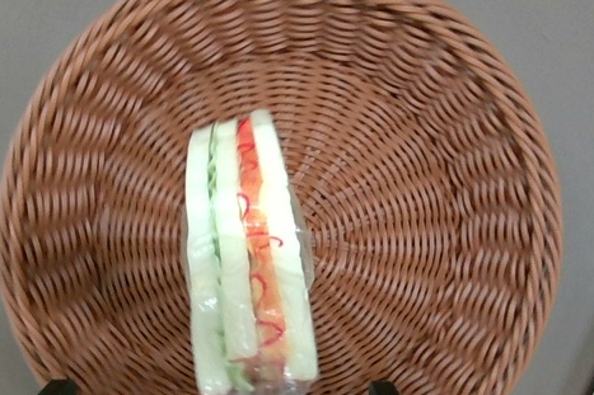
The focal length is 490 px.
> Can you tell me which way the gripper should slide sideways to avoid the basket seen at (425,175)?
left
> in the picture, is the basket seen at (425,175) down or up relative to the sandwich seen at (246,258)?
up
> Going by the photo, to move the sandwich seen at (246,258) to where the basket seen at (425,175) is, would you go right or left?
right
